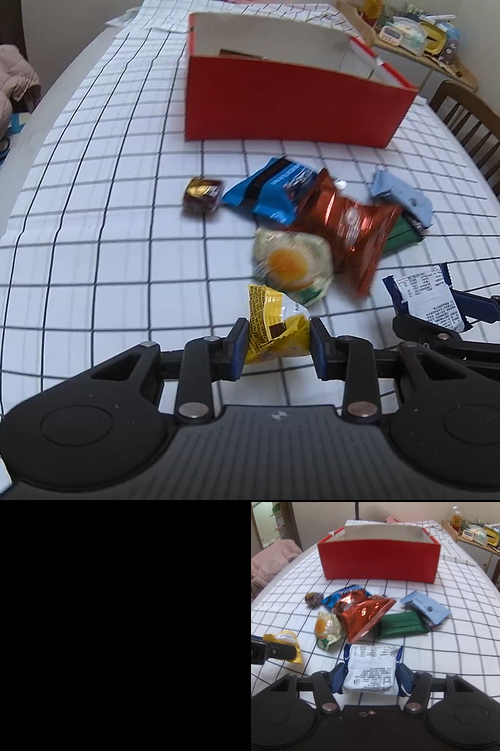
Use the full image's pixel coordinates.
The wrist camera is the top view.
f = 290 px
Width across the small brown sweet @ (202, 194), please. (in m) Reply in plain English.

Side to side, the width of the small brown sweet @ (202, 194) is about 0.032 meters.

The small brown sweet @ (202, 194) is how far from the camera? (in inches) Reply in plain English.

Looking through the camera, the small brown sweet @ (202, 194) is about 9.1 inches away.

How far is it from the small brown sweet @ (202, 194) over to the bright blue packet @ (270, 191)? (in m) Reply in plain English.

Between the small brown sweet @ (202, 194) and the bright blue packet @ (270, 191), the distance is 0.059 meters.

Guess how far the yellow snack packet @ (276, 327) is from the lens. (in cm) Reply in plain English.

The depth of the yellow snack packet @ (276, 327) is 14.0 centimeters.

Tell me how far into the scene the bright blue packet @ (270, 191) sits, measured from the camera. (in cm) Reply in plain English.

Looking through the camera, the bright blue packet @ (270, 191) is about 24.4 centimeters away.

